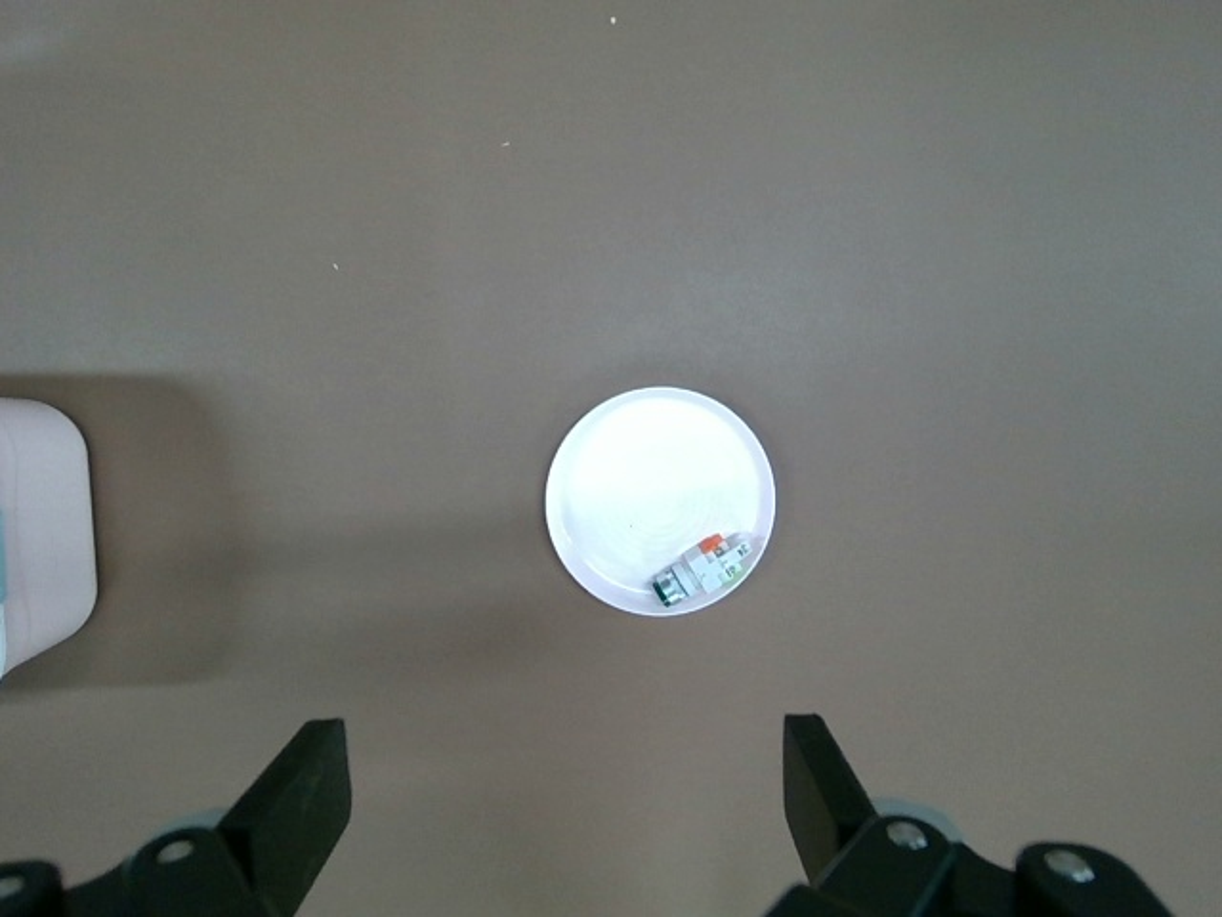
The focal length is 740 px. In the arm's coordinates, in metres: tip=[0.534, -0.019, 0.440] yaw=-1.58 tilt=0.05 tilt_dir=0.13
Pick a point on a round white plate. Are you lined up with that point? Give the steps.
Round white plate: pixel (629, 476)
Going straight down, the gripper lands at: (601, 498)
Offset right in the image ≈ 0.024 m
Offset up in the image ≈ 0.017 m
Image right, in the arm's axes = (cos(yaw), sin(yaw)) = (cos(-1.58), sin(-1.58)) = (-0.009, -1.000)
Image up, in the arm's axes = (-sin(yaw), cos(yaw)) = (1.000, -0.009)
Move = offset right * image right + offset up * image up = 0.024 * (-0.009, -1.000) + 0.017 * (1.000, -0.009) = (0.017, -0.024) m
New position = tip + move = (0.534, -0.019) + (0.017, -0.024) = (0.551, -0.043) m
Length of the move = sqrt(0.017^2 + (-0.024)^2) = 0.029 m
Lined up (within 0.02 m)? 0.029 >= 0.02, so no
